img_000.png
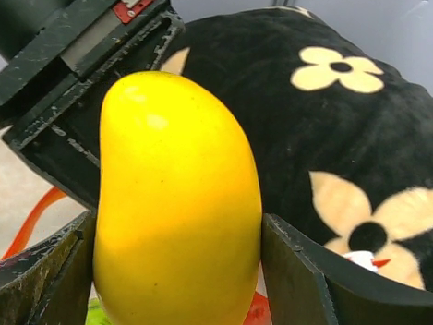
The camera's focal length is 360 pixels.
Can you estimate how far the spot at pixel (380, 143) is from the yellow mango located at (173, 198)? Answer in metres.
Approximately 0.302 m
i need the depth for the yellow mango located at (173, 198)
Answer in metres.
Approximately 0.109 m
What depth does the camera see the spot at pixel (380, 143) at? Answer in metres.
Approximately 0.357 m
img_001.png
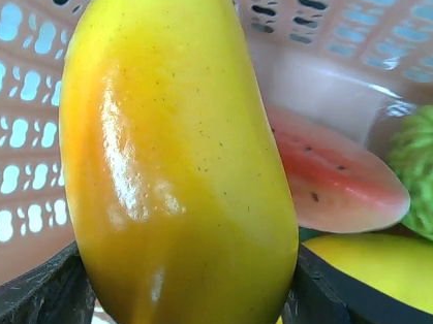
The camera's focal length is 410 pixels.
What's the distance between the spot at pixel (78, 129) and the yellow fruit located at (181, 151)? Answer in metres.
Approximately 0.028 m
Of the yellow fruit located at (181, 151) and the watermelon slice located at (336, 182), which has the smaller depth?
The yellow fruit
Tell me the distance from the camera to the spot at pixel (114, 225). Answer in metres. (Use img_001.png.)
Approximately 0.097 m
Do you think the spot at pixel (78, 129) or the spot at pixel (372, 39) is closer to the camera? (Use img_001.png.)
The spot at pixel (78, 129)
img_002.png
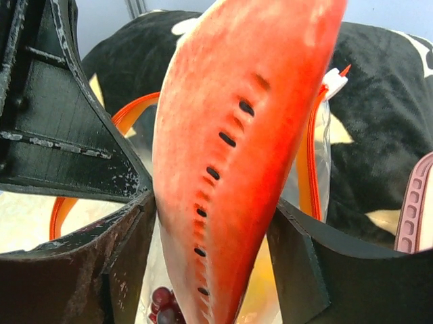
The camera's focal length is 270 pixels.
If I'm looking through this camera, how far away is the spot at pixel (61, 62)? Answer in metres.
Approximately 0.120 m
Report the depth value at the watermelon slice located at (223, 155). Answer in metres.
Approximately 0.095 m
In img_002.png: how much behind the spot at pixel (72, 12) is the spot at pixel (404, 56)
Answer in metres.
Approximately 0.207 m
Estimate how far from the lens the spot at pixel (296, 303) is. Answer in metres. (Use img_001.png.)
Approximately 0.116 m
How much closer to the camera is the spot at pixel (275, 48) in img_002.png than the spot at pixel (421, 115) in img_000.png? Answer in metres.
0.304 m
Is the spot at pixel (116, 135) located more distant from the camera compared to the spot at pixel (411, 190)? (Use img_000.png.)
Nope
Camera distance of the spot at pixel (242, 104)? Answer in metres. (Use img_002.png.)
Approximately 0.087 m
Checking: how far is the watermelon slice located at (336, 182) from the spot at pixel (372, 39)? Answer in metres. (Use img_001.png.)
Approximately 0.069 m
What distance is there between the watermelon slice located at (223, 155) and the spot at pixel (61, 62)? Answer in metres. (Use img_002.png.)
Approximately 0.089 m
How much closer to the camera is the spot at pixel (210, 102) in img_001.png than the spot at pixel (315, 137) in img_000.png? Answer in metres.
0.281 m
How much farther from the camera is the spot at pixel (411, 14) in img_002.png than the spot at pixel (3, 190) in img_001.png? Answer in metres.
0.247 m
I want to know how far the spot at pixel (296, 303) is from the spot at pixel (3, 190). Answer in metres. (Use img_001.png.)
Approximately 0.142 m
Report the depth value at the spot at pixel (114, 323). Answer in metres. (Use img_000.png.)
Approximately 0.126 m
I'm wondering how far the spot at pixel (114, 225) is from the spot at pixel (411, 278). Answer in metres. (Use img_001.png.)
Approximately 0.164 m
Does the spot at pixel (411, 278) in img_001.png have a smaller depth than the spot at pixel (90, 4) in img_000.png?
Nope
